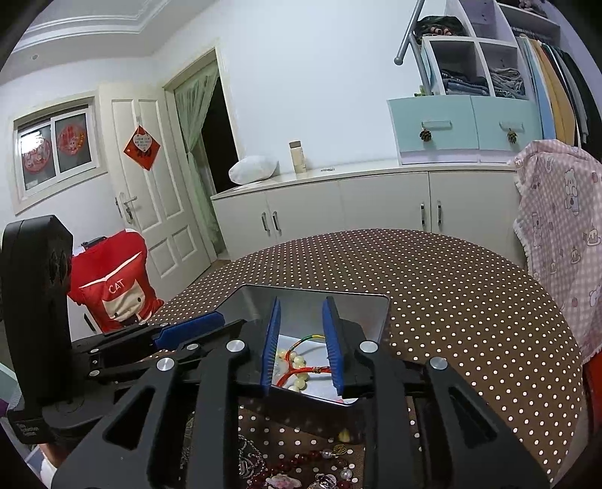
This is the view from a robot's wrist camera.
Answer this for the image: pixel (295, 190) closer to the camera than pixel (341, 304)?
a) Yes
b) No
b
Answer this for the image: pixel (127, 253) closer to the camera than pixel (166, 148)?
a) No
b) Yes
b
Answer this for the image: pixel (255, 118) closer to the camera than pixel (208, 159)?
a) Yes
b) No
a
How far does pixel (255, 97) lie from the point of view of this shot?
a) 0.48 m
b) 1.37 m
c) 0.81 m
b
